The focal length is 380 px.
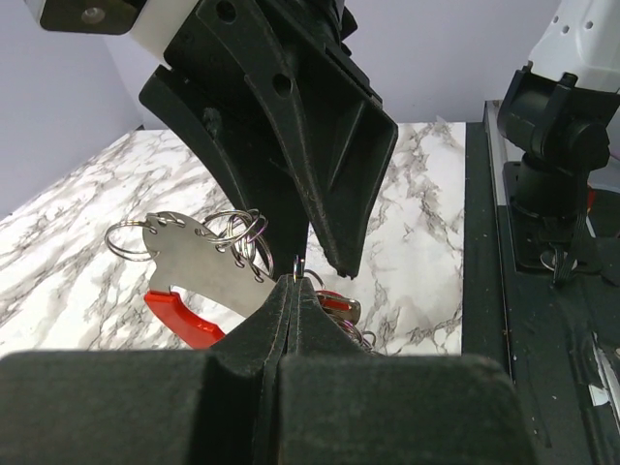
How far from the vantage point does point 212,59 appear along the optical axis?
168mm

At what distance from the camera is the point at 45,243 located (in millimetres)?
538

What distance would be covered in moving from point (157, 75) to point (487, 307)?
12.58 inches

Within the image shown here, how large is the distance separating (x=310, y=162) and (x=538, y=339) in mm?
266

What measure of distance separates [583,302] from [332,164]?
288 millimetres

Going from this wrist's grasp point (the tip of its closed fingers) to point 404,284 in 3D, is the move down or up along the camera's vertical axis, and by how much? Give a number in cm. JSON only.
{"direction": "down", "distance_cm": 2.8}

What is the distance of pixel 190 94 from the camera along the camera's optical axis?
176 mm

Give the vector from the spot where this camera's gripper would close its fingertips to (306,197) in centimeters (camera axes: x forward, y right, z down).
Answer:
(0.4, 0.4, -3.5)

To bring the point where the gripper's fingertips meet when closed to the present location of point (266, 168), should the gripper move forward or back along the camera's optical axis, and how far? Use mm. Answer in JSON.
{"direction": "forward", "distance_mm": 42}

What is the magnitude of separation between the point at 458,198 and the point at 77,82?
2.403 feet

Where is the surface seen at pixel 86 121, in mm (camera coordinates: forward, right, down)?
(755, -454, -232)

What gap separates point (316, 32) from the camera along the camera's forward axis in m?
0.16

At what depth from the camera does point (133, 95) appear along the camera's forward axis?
2.788 ft

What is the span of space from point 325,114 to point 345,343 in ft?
0.38

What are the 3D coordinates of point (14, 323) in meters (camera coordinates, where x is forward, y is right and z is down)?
(0.418, -0.333, 0.096)

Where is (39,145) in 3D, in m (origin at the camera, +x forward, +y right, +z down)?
(0.670, -0.489, -0.163)

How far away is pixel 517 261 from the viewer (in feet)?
1.20

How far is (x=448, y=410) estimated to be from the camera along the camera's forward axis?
3.0cm

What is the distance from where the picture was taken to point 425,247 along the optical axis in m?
0.41

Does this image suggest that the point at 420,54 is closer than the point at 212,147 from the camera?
No

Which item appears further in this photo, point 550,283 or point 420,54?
point 420,54

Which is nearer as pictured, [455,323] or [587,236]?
[455,323]

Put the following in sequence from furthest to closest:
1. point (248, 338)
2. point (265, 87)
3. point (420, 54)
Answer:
point (420, 54), point (265, 87), point (248, 338)

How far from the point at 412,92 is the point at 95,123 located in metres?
0.63

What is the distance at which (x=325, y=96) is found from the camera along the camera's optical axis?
16.9 cm

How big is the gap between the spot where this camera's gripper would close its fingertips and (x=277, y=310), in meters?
0.04

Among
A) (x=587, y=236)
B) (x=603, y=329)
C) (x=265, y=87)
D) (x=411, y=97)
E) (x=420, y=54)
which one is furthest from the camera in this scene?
(x=411, y=97)
